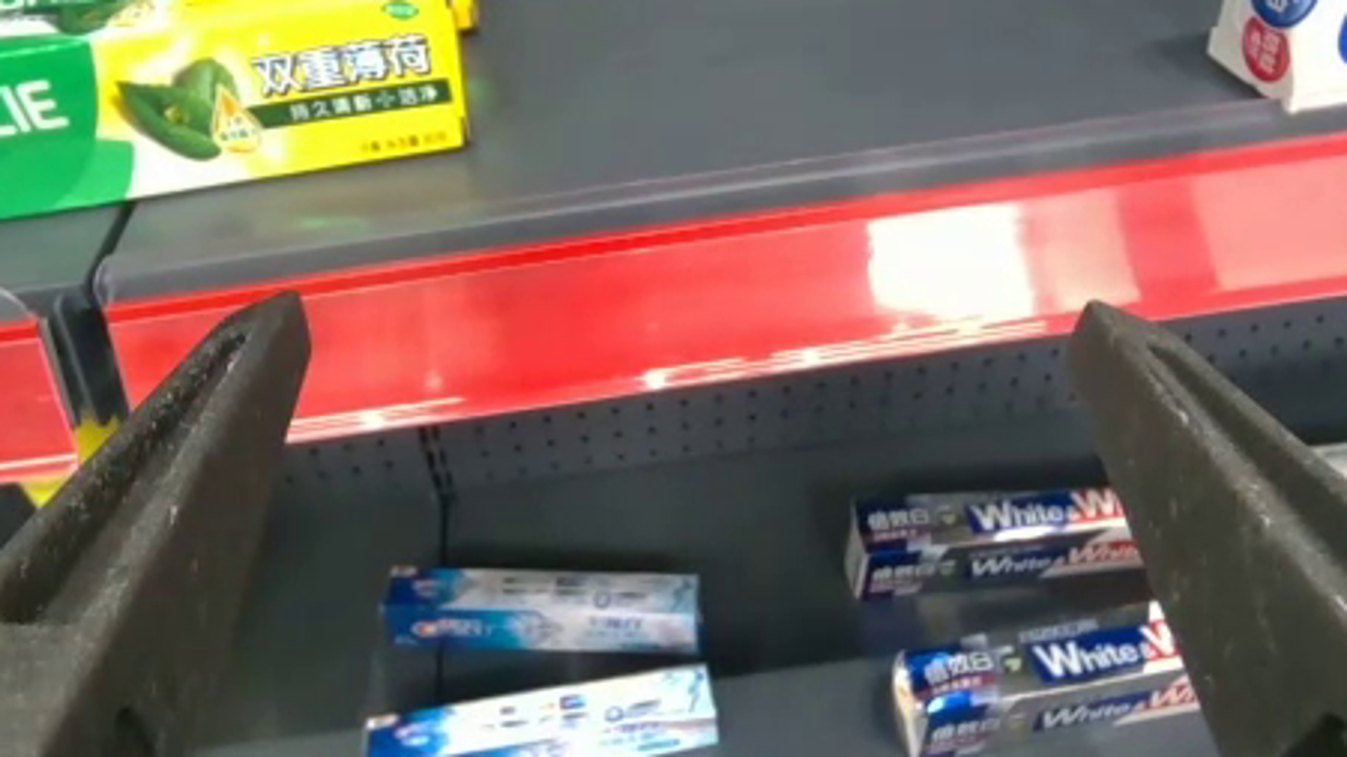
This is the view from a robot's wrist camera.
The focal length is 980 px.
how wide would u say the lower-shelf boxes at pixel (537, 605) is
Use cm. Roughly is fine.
5 centimetres
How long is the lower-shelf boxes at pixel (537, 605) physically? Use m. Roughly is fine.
0.19 metres
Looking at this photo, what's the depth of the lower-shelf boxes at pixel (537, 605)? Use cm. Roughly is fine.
60 centimetres
